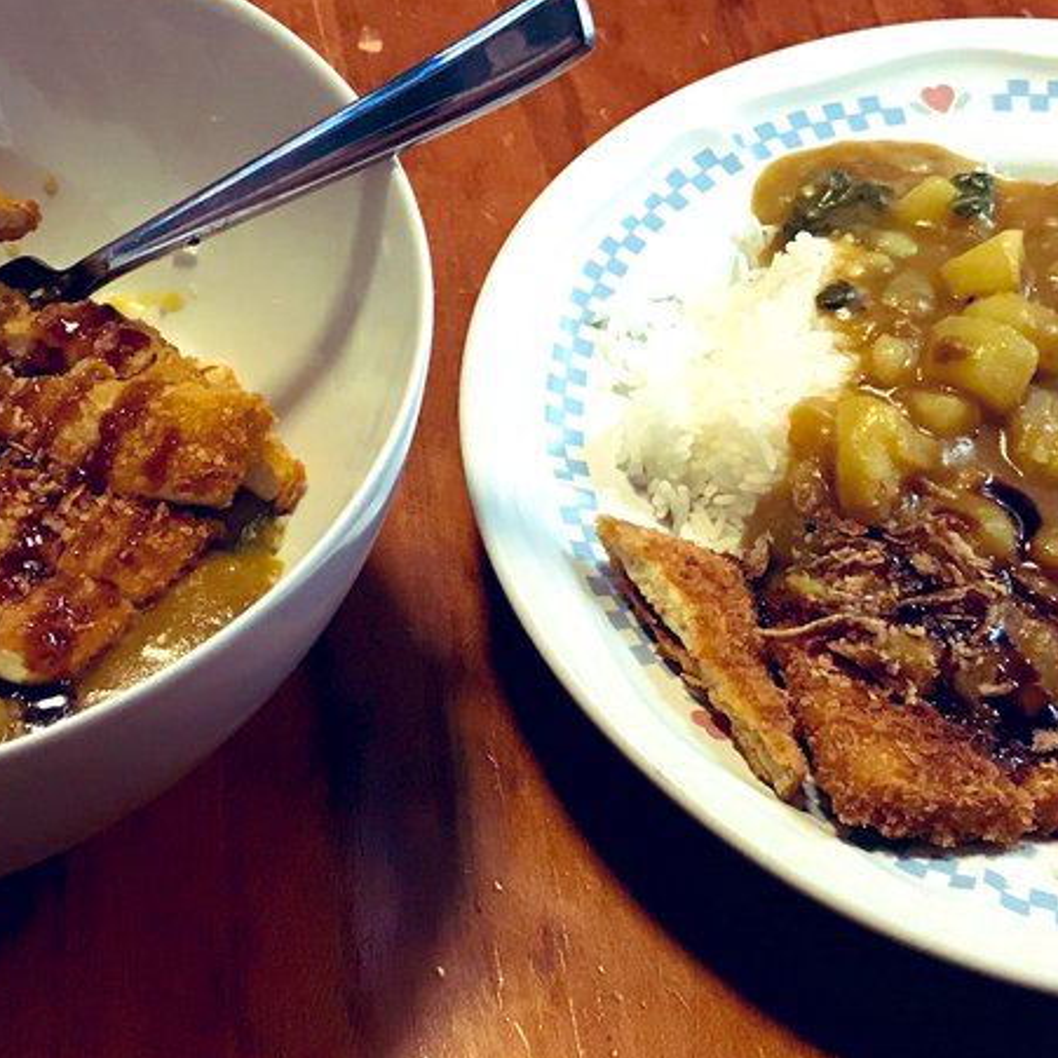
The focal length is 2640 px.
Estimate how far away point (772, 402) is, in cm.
51.1
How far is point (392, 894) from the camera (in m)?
0.46
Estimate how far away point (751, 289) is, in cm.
53.8
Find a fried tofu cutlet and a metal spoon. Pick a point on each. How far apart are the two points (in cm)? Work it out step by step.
Fried tofu cutlet: at (10, 498), depth: about 46.0 cm
Metal spoon: at (348, 134), depth: about 47.0 cm
Offset across the image: about 8.7 cm
Depth offset = 47.0 - 46.0 = 1.0 cm
Total distance = sqrt(offset across the image^2 + depth offset^2) = sqrt(8.7^2 + 1.0^2) = 8.8 cm
